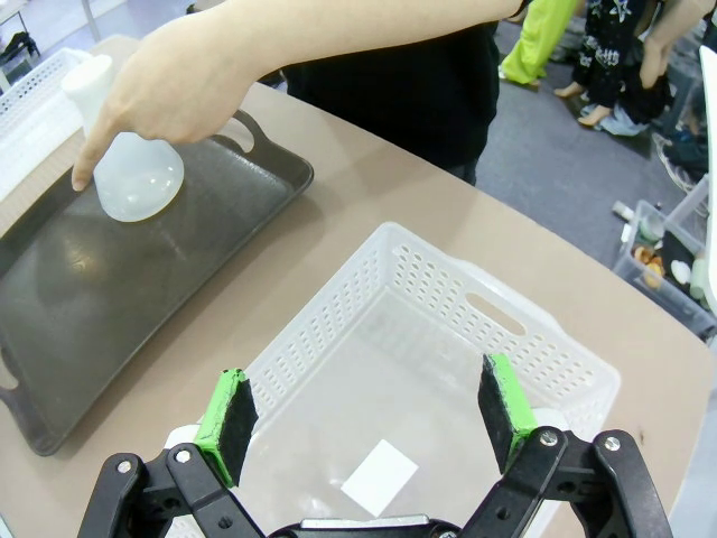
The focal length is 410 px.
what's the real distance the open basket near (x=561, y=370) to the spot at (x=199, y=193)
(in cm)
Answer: 39.1 cm
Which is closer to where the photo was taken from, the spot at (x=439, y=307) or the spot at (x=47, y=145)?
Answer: the spot at (x=439, y=307)
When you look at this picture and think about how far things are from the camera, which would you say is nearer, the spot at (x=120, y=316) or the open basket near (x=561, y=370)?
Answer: the open basket near (x=561, y=370)
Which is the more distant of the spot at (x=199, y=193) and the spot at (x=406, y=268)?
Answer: the spot at (x=199, y=193)
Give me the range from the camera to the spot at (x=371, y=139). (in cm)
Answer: 45.8 cm
